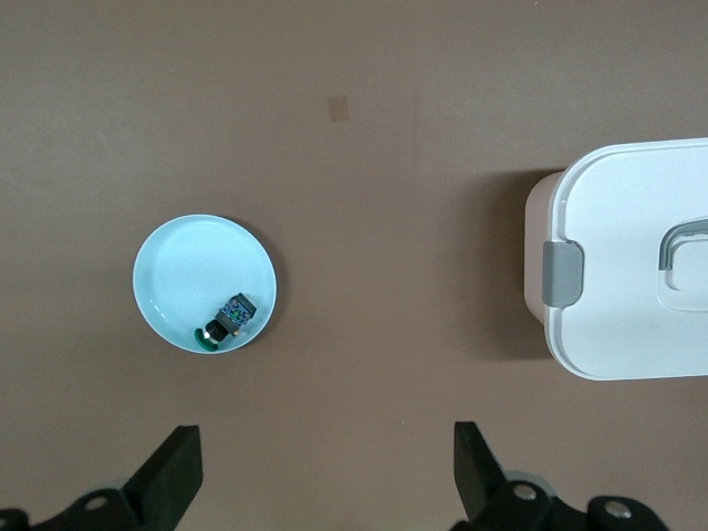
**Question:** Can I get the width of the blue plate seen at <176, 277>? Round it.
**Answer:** About 18 cm.

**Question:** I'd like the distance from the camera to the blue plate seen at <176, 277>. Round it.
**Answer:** About 56 cm.

